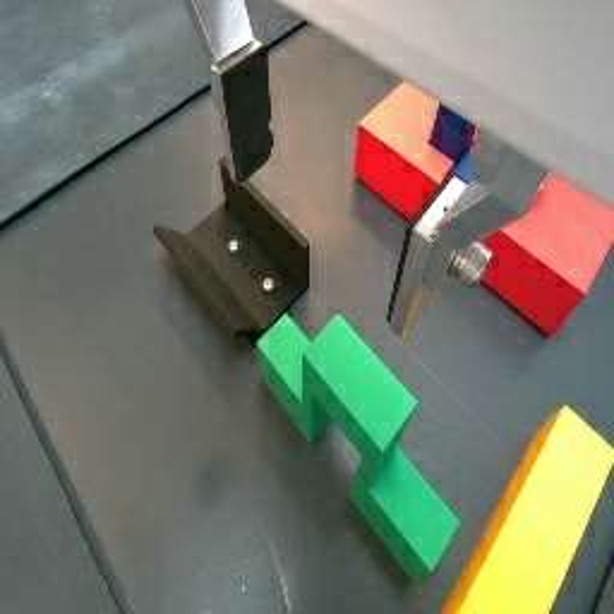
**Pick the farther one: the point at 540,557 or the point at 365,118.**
The point at 365,118.

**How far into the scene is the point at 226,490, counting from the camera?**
Roughly 283 millimetres.

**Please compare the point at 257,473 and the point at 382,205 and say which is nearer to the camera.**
The point at 257,473.

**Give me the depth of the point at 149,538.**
Roughly 269 millimetres.

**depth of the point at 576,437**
Roughly 260 millimetres.

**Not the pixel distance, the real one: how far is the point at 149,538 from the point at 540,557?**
Roughly 261 millimetres.

